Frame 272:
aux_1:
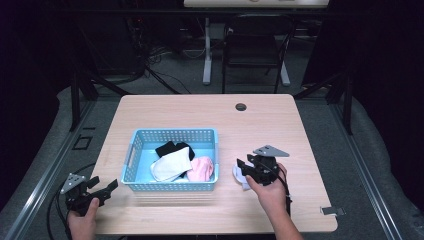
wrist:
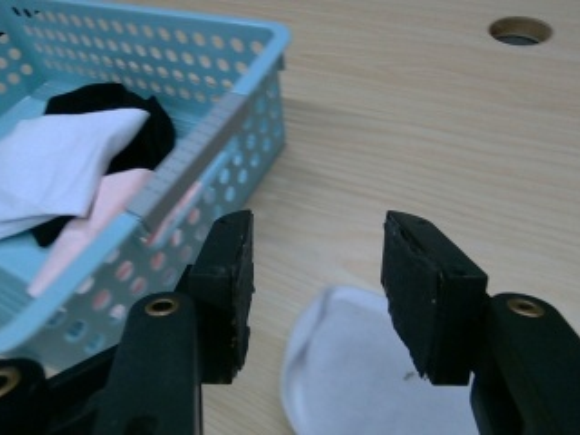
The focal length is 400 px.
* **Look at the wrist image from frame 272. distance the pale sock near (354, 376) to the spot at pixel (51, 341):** 12.6 centimeters
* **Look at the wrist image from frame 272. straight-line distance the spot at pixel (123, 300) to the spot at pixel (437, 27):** 34.7 centimeters
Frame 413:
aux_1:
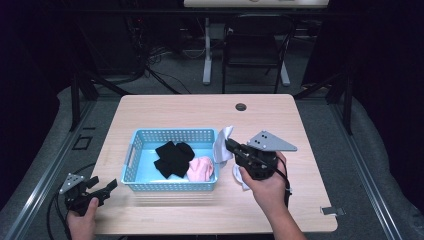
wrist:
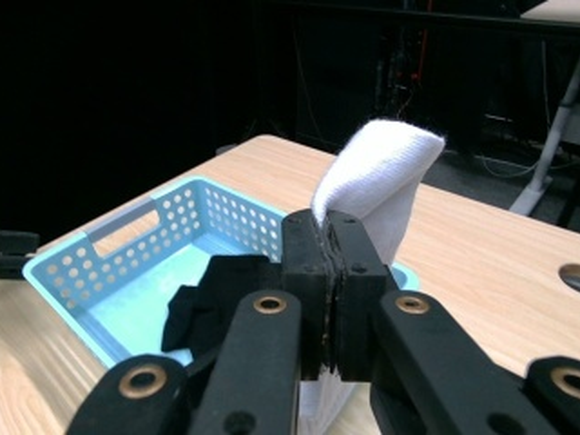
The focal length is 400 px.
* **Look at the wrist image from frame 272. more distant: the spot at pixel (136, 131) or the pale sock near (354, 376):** the spot at pixel (136, 131)
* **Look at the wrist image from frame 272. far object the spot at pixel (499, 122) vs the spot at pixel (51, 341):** the spot at pixel (499, 122)
